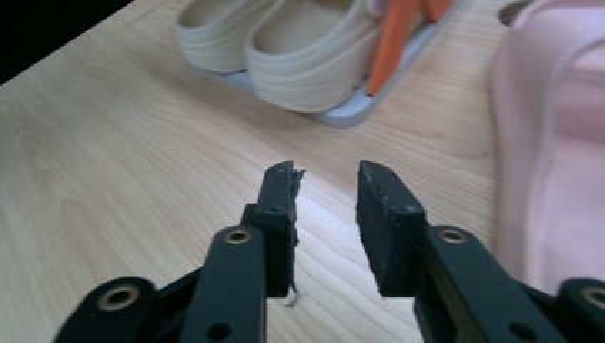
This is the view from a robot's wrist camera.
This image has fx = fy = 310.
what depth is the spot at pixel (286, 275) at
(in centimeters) The camera is 8 cm from the spot at pixel (286, 275).
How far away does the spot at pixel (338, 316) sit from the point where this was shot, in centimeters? 17 cm or so.
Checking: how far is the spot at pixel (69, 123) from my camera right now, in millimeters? 350 mm.
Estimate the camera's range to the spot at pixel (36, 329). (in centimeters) I'd say 21 cm.
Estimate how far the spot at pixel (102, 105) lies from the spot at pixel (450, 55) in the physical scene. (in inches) Looks like 15 in.
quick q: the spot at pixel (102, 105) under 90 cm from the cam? Yes
